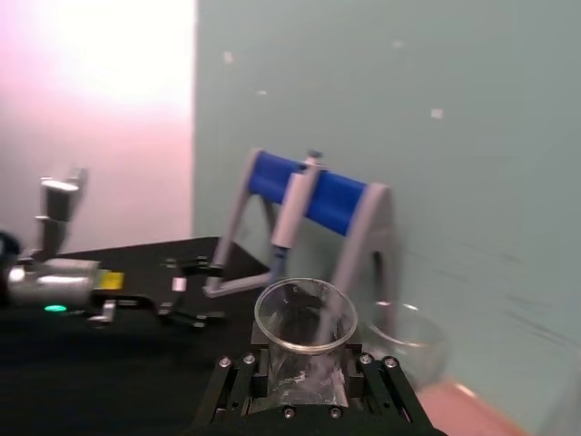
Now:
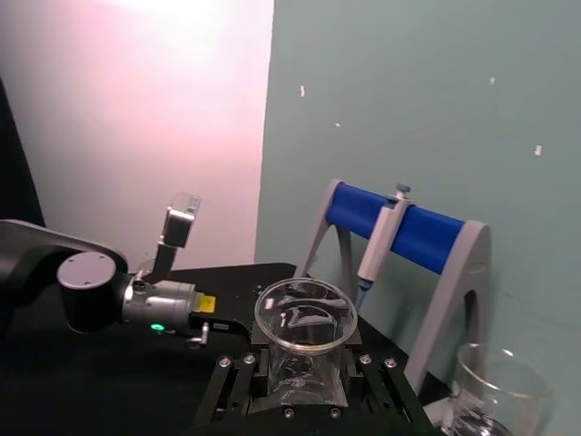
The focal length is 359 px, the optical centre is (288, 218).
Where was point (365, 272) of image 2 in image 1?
[279, 239]
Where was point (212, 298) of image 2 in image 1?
[119, 274]
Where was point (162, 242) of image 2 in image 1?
[44, 216]
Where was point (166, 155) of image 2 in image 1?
[85, 128]
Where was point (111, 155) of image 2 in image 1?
[18, 128]
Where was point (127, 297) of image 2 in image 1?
[15, 278]
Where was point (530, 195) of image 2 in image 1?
[431, 158]
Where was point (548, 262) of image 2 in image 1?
[446, 221]
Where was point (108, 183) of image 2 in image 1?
[18, 159]
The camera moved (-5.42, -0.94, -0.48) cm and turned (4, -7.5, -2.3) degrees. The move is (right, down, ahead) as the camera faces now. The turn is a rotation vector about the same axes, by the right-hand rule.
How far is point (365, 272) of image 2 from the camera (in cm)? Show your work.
Same point in image 1: (279, 239)
Lens distortion: small
With the camera's turn undone = (279, 239) rotated by (-4, 7.5, 2.3) degrees = (325, 265)
Shift in x = 325 - 365 = -40 px
Pixels from centre = 325 - 288 = 37 px
Depth = (focal length · move right - pixels from centre · move ahead) / shift = (359 · (-5.42) - 37 · (-0.48)) / (-40) = (-1945.78 - (-17.76)) / (-40) = -1928.02 / (-40) = 48.2 cm
